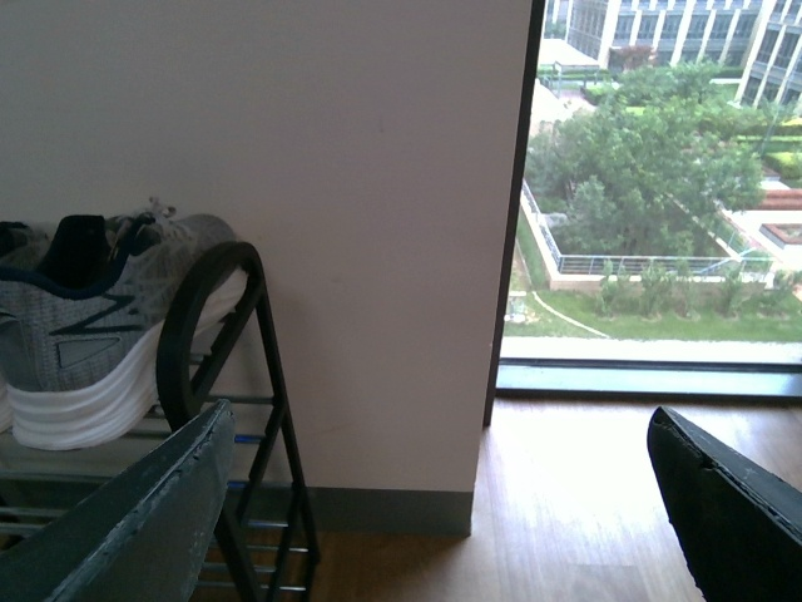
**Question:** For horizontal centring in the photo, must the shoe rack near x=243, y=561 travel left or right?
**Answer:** right

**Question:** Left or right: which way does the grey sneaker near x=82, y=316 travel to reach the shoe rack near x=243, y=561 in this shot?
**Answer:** right

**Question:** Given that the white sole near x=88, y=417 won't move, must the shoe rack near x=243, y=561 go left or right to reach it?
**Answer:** left

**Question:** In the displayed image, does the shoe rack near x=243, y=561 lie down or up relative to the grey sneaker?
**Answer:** down

